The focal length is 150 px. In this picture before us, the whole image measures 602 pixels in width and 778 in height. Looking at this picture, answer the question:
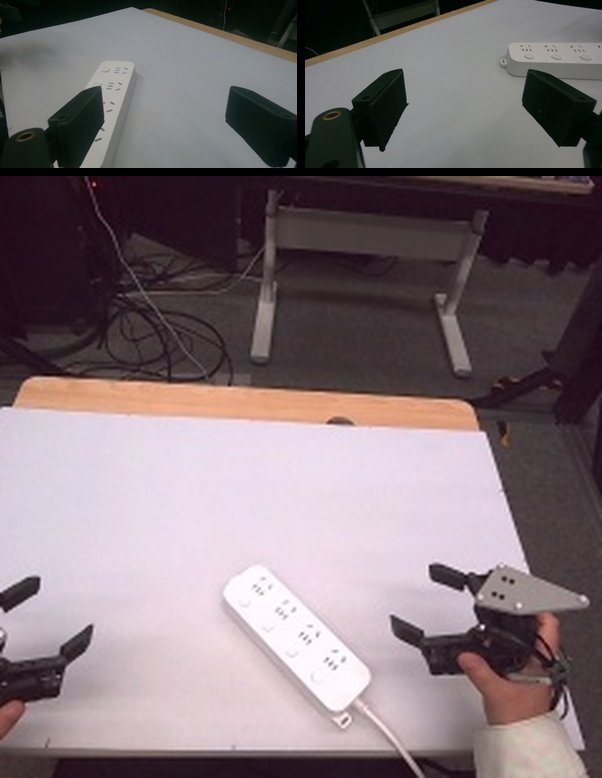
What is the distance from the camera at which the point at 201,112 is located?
243mm

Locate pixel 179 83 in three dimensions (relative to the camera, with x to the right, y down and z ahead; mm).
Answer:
(61, 0, 297)

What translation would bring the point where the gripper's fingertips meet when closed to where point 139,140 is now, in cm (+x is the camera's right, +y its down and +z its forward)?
(-2.0, 7.1, 9.5)

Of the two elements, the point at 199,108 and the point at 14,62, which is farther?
the point at 14,62

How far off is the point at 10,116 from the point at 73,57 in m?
0.18

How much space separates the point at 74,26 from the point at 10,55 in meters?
0.22

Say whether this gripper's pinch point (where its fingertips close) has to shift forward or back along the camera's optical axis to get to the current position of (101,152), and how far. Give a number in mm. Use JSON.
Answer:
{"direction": "forward", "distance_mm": 51}

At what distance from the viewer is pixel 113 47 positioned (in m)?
0.41

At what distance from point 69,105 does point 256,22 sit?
2.18 metres

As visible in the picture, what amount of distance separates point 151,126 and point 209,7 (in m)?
2.19

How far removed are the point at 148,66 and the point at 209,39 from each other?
224 millimetres

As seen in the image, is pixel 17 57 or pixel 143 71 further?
pixel 17 57

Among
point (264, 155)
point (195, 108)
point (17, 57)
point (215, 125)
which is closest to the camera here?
point (264, 155)

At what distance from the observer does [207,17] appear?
80.53 inches

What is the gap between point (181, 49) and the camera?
0.40 metres

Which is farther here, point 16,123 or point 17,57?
point 17,57

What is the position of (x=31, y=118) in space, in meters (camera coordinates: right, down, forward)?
(-0.183, 0.055, 0.236)

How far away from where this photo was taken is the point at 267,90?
0.28 metres

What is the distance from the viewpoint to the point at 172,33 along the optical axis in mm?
483

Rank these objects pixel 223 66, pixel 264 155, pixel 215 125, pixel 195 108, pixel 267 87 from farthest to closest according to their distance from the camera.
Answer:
pixel 223 66 → pixel 267 87 → pixel 195 108 → pixel 215 125 → pixel 264 155

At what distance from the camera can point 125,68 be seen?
0.914ft

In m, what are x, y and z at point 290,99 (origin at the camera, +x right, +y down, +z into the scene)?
(0.247, 0.026, 0.263)

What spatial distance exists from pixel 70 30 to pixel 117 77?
366 millimetres

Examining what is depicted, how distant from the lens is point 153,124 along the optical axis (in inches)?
8.94

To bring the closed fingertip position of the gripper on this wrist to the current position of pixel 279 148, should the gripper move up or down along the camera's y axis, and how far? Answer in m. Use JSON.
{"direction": "down", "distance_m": 0.021}

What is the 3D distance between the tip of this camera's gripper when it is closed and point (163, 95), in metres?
0.16

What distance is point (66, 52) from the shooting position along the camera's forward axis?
0.40 metres
